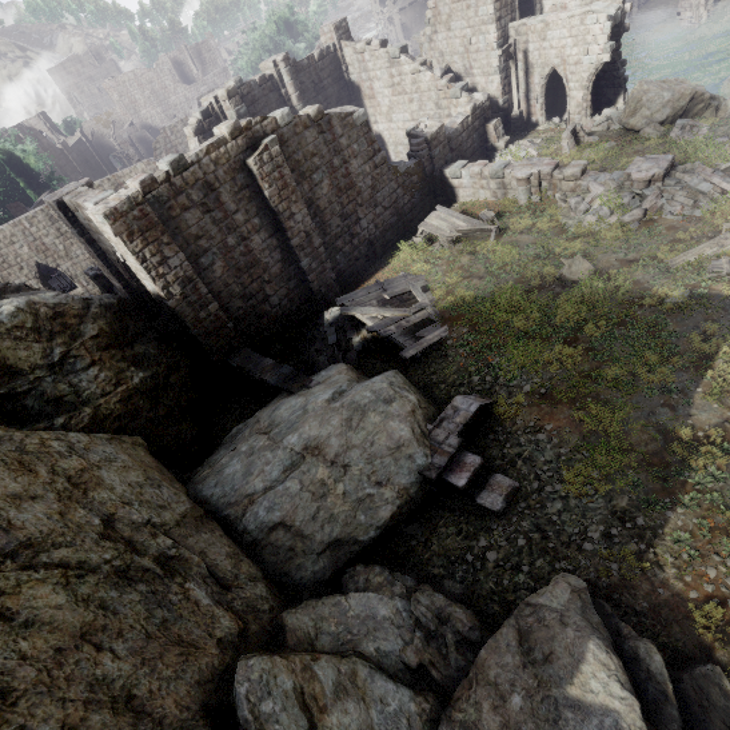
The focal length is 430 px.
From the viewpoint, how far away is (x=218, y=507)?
10.5m

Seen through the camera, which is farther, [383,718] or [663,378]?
[663,378]

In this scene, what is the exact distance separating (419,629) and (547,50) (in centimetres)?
2937

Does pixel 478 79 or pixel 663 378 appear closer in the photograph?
pixel 663 378

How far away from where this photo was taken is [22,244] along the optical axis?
31.0 metres

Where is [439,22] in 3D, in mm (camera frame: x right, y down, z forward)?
(4635, -20979, 26977)

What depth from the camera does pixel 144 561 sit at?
7494 mm

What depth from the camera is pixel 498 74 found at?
2604 cm

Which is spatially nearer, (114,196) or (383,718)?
(383,718)

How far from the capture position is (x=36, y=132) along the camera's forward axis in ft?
229

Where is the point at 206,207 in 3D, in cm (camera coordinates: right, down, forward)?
(-523, -517, 1448)

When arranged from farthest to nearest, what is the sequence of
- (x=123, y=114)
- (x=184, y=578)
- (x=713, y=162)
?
(x=123, y=114) → (x=713, y=162) → (x=184, y=578)

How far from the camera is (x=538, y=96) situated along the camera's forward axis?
26178 mm

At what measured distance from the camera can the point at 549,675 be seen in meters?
5.83

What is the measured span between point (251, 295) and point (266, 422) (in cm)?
613

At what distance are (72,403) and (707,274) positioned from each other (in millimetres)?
17839

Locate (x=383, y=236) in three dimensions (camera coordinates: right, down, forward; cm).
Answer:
(94, -613, 2085)

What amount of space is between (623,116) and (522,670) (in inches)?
958

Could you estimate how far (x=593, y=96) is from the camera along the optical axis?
26.9 metres

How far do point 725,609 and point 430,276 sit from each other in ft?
45.7

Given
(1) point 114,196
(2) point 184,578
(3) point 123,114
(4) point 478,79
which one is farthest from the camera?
(3) point 123,114

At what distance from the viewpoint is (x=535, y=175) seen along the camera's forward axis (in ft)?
60.6

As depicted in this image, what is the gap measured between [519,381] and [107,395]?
11388mm
